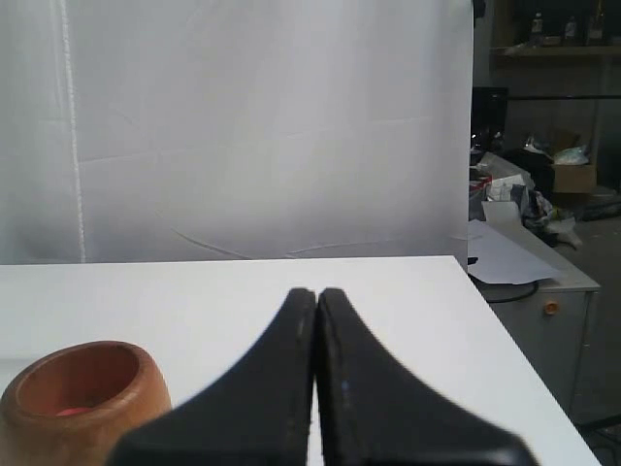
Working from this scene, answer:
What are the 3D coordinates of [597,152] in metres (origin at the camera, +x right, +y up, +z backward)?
(2.091, 0.441, -3.514)

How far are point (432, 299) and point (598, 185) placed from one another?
3.423m

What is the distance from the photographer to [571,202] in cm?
323.9

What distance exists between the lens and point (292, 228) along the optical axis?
838mm

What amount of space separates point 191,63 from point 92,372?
1.753 ft

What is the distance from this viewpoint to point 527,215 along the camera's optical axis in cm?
289.0

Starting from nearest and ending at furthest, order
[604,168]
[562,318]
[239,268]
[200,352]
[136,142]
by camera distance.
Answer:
[200,352] → [239,268] → [136,142] → [562,318] → [604,168]

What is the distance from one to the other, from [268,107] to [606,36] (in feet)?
11.166

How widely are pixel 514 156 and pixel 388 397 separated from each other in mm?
3608

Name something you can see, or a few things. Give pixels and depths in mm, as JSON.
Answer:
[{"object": "white backdrop", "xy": [262, 126], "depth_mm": 786}, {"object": "light-brown wooden mortar", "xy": [77, 414], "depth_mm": 273}]

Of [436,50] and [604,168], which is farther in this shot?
[604,168]

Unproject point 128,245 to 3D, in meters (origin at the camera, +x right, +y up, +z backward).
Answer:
(-0.314, -0.055, -0.831)

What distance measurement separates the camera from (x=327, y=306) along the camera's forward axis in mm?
104

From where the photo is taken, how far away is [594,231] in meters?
3.001

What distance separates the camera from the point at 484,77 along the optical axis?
135.57 inches

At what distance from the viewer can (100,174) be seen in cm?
79.2

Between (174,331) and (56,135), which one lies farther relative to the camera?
(56,135)

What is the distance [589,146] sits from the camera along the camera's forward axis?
3500mm
